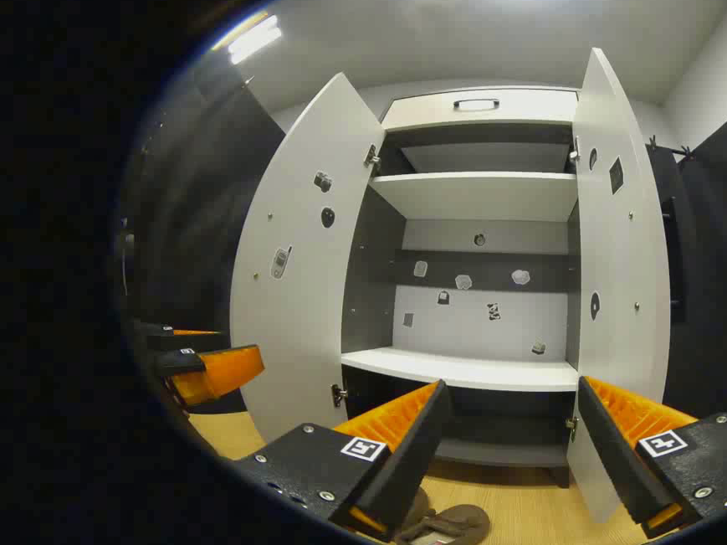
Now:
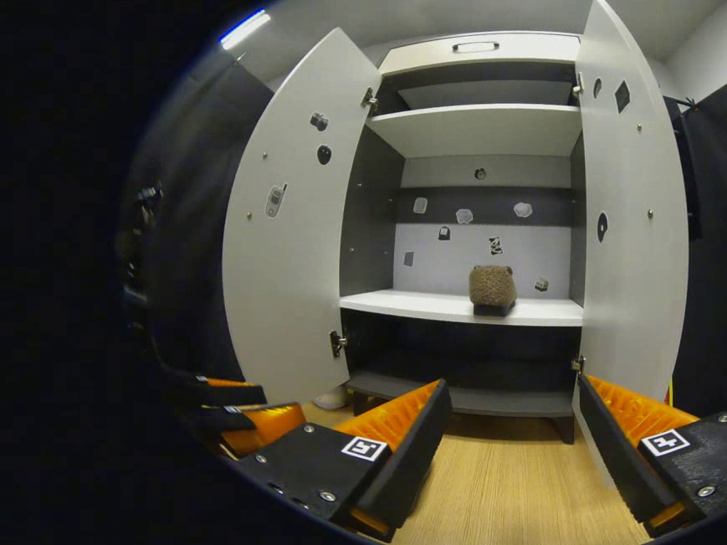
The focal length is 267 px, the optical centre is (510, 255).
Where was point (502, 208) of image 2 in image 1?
[500, 274]
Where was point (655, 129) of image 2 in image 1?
[644, 216]
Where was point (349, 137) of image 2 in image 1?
[352, 199]
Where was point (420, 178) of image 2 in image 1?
[421, 241]
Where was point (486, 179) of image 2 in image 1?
[485, 245]
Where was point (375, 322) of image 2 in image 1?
[375, 381]
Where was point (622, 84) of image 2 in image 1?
[616, 162]
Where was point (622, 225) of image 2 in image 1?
[612, 305]
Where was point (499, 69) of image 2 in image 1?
[499, 130]
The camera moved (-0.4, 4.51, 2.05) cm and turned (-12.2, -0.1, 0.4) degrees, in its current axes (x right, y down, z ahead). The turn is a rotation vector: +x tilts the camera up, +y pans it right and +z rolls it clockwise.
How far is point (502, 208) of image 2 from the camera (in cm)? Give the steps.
Same point in image 1: (500, 274)
Lens distortion: too large to triangulate
Depth ≈ 74.1 cm
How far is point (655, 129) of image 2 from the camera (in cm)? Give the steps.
Same point in image 1: (644, 216)
Lens distortion: too large to triangulate
Depth ≈ 18.9 cm
